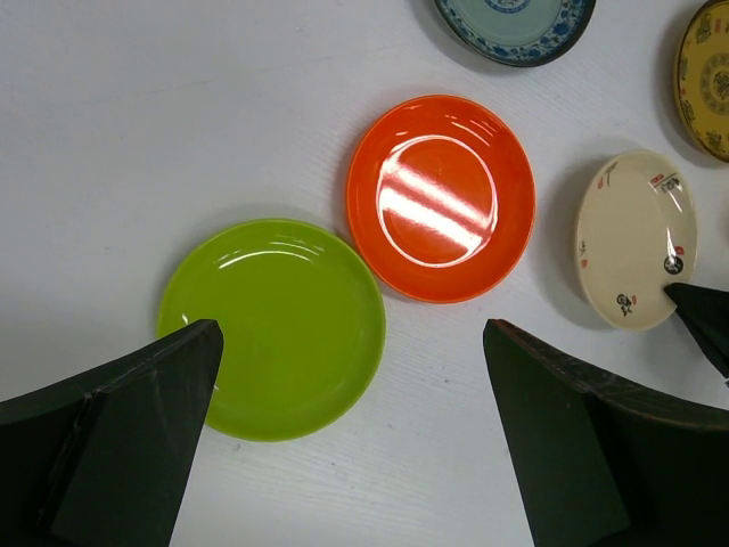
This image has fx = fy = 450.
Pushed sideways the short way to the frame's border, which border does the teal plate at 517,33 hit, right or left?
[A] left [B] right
B
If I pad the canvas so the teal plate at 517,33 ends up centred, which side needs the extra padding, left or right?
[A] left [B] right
B
